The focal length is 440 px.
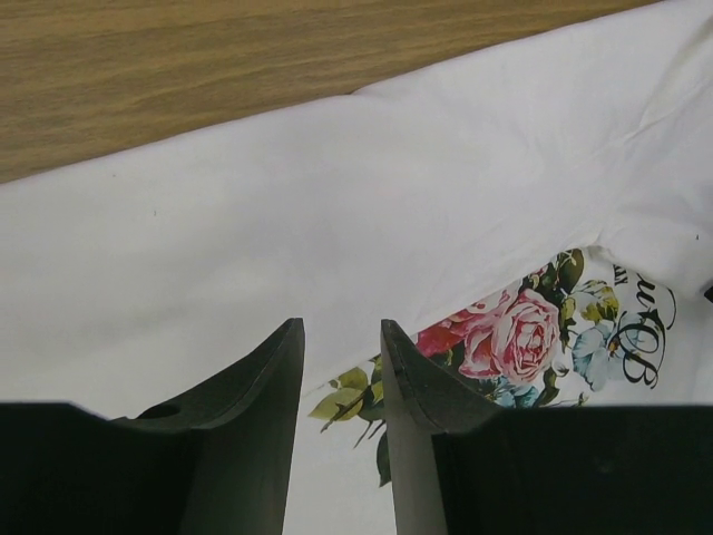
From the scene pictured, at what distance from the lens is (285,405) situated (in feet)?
0.368

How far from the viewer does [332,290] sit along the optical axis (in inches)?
8.74

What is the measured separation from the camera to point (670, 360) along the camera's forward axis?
325 millimetres

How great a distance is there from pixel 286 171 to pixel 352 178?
1.29 inches

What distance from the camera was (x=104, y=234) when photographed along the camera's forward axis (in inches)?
7.19

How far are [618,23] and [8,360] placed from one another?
1.192 feet

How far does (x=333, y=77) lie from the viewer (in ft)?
0.678

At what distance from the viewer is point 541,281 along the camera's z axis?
26.8 centimetres

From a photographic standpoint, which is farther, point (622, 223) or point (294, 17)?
point (622, 223)

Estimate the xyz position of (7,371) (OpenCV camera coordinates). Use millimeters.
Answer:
(-146, 41, 179)

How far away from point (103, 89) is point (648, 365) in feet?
1.229

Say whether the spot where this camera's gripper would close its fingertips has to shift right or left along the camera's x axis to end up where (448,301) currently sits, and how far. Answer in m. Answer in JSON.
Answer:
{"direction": "right", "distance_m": 0.057}

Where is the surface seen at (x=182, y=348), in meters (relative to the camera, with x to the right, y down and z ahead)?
(-0.082, 0.035, 0.201)

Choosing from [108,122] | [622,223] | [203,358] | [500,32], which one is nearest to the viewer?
[108,122]

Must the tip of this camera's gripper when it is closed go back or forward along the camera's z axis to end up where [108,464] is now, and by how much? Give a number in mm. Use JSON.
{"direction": "back", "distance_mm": 109}

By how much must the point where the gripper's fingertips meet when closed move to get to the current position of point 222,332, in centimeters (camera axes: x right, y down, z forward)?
(-5.9, 1.0, 5.7)

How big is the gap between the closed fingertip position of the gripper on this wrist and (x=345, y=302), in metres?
0.076

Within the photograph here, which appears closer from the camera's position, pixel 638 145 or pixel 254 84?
pixel 254 84

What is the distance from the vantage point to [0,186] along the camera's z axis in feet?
0.551

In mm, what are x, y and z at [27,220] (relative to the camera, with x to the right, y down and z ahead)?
(-133, -21, 173)

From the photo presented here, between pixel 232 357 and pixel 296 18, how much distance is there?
160 millimetres

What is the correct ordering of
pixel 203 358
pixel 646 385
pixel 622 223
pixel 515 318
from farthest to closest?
1. pixel 646 385
2. pixel 622 223
3. pixel 515 318
4. pixel 203 358

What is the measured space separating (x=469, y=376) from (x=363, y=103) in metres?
0.165

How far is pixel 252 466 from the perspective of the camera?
79 millimetres

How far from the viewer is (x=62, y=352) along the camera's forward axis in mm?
185

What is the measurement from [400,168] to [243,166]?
79 mm
